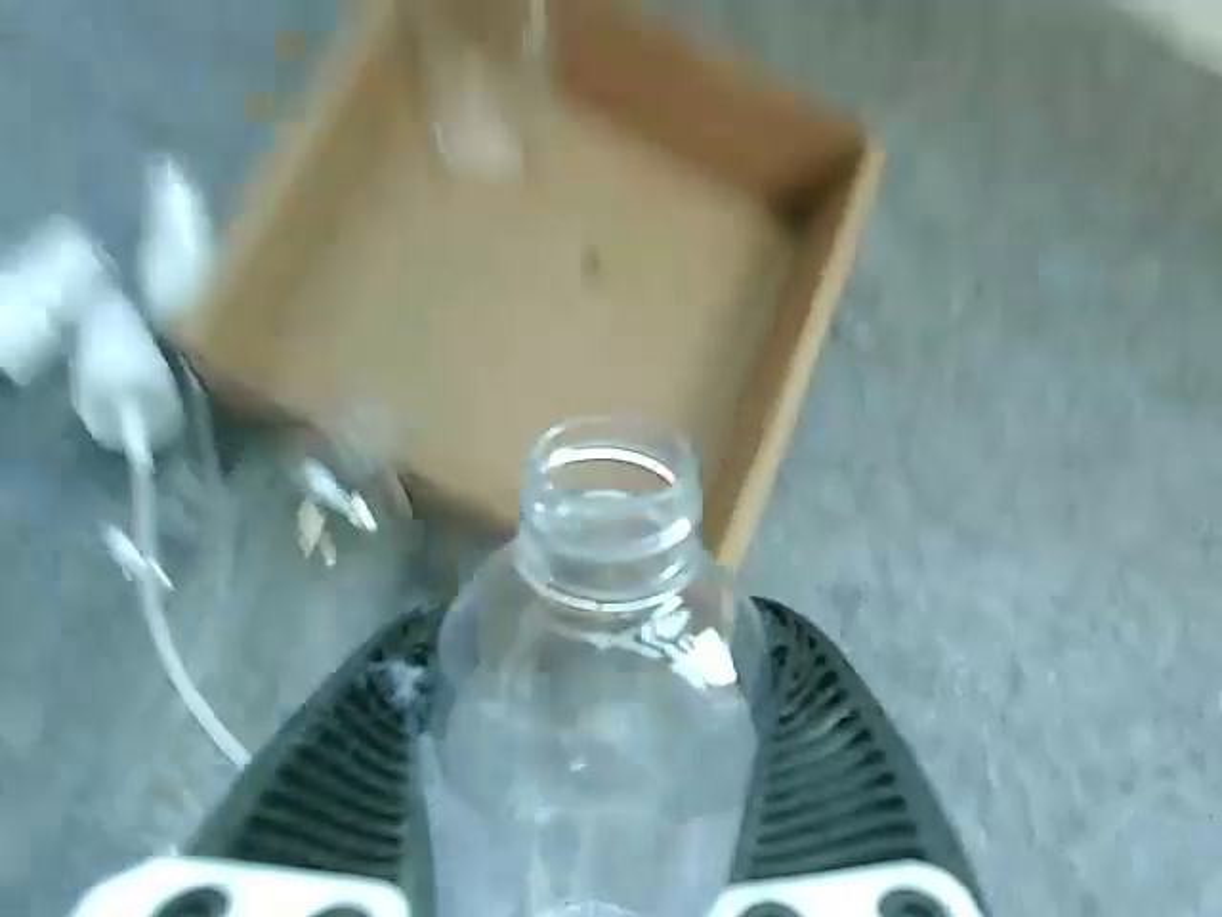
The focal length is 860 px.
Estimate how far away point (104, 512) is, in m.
0.236
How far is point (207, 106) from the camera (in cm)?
27.1
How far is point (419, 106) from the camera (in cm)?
28.2
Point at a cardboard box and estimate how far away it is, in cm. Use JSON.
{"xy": [659, 272], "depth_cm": 28.8}
